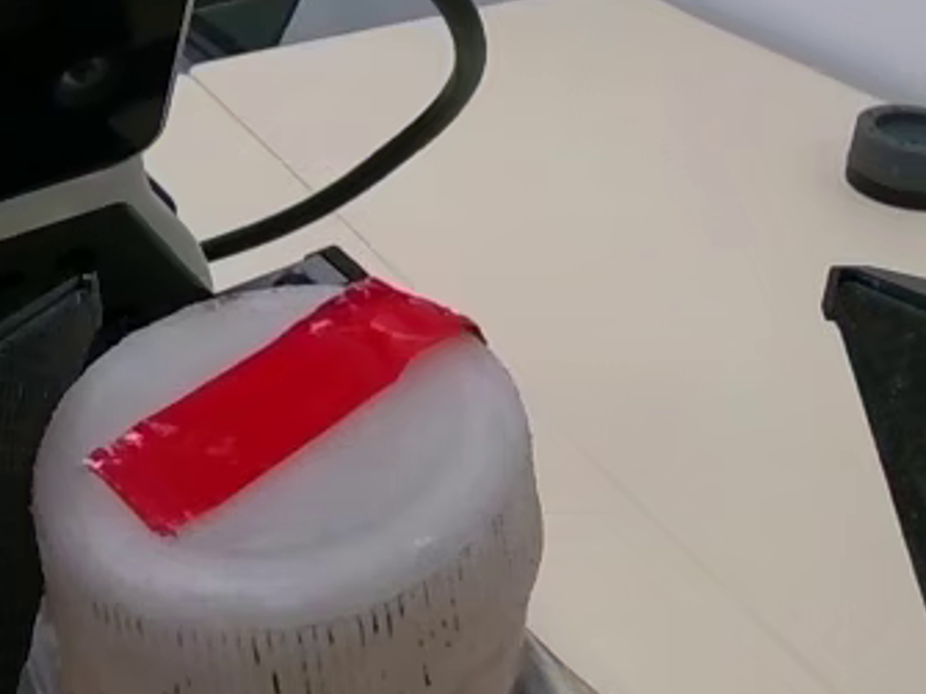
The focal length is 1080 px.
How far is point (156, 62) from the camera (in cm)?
12.6
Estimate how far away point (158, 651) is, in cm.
7.6
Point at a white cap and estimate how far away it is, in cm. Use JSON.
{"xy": [299, 659], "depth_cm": 7.5}
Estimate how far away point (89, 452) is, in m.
0.085
